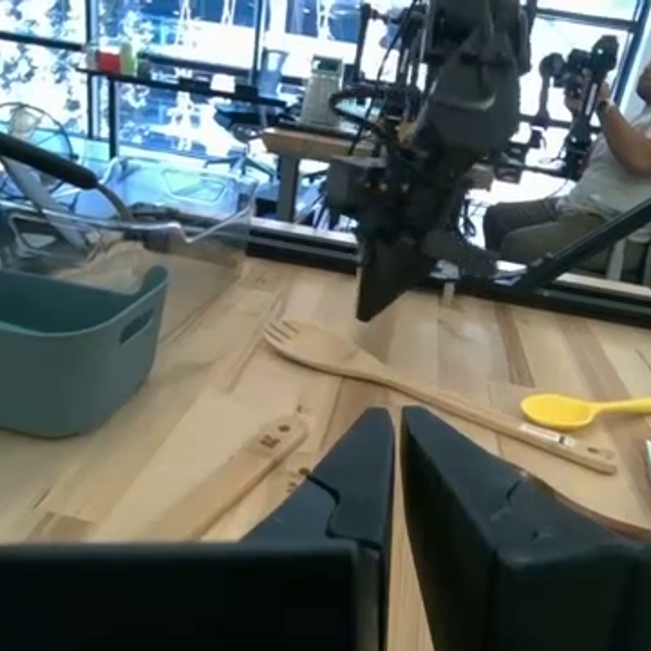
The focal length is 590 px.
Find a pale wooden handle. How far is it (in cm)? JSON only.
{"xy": [592, 458], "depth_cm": 42.4}
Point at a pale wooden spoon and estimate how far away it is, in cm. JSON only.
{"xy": [324, 351], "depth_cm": 52.8}
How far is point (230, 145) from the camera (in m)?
4.252
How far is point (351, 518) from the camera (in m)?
0.065
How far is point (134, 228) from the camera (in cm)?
45.7
